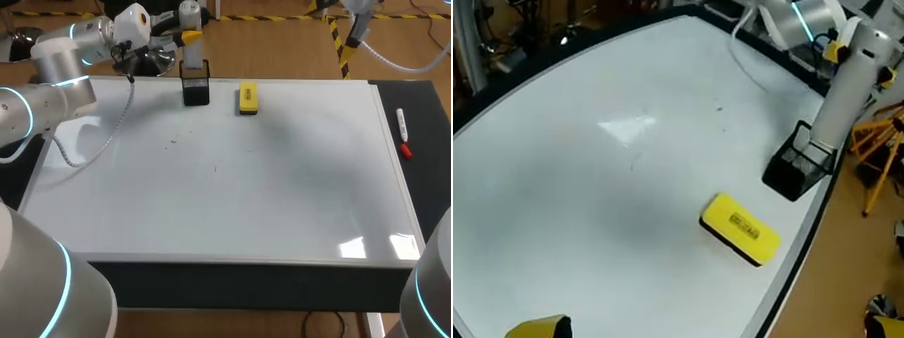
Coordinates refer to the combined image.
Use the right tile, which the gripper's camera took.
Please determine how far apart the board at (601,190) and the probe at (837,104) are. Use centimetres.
I'd say 32.9 cm.

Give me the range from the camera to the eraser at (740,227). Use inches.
The depth is 13.1 in.

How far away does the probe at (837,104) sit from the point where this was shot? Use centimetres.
Somewhere near 27.4 cm.

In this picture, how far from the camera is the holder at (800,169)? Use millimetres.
Maybe 364 mm.

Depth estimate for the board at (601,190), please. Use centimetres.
That's 35.5 cm.

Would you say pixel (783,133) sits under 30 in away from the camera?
yes

